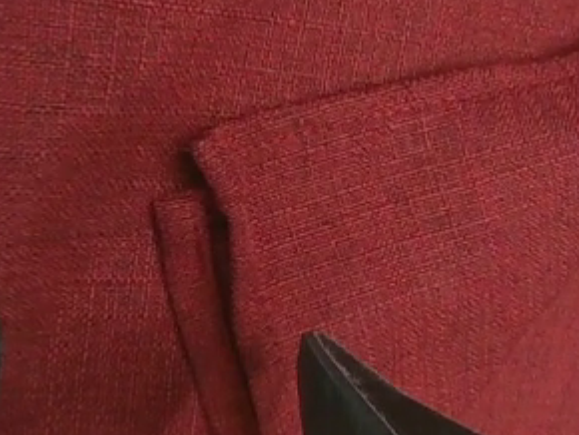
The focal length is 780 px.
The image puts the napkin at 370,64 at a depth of 18 cm.
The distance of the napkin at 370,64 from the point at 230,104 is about 3 cm.
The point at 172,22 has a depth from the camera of 15 cm.
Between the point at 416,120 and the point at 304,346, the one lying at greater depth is the point at 416,120.
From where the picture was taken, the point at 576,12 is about 20 cm away.
